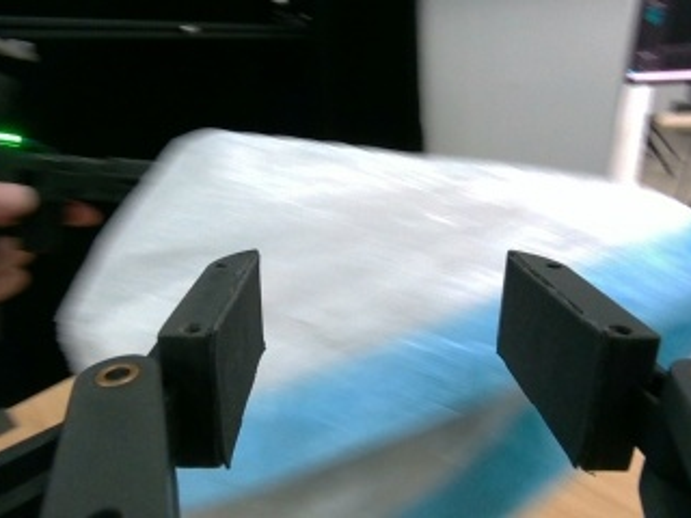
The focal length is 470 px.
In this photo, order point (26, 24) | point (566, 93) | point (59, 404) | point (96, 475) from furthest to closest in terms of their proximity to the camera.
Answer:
point (566, 93)
point (26, 24)
point (59, 404)
point (96, 475)

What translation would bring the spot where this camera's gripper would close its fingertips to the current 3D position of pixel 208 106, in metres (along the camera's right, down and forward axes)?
(-0.404, -0.447, 1.239)

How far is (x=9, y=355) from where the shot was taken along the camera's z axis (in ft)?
3.488

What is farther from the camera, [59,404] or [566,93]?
[566,93]

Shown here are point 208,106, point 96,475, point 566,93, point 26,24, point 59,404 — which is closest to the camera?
point 96,475

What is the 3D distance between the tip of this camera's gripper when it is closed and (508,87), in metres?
1.852

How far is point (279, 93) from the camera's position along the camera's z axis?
5.079 ft

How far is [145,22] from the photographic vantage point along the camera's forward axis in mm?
1114

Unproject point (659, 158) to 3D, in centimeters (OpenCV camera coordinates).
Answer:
(254.9, -81.4, 380.9)

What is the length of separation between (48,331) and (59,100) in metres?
0.543

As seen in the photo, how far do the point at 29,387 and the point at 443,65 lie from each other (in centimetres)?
173.8

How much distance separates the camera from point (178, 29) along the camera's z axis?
3.830ft

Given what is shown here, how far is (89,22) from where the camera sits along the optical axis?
1018 mm

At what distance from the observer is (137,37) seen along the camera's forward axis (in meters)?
1.095

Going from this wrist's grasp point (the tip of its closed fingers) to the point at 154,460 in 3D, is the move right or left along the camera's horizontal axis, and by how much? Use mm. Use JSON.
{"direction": "left", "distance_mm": 31}

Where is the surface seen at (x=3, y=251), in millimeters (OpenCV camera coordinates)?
(-180, -4, 244)

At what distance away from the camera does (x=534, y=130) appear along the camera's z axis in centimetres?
174.2

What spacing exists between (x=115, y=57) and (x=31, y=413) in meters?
0.926

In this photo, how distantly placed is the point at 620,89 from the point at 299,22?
1.077m

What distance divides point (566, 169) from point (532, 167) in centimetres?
12.2

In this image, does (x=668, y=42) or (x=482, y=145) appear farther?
(x=482, y=145)

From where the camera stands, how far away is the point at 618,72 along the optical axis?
60.53 inches

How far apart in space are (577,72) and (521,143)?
298mm

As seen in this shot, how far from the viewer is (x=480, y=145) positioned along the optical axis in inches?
73.83

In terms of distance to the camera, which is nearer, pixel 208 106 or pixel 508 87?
pixel 208 106

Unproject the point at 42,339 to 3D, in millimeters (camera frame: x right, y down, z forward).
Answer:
(-728, 195, 1112)

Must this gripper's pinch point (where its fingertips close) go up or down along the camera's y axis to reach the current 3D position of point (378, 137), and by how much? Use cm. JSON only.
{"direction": "up", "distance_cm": 45.9}
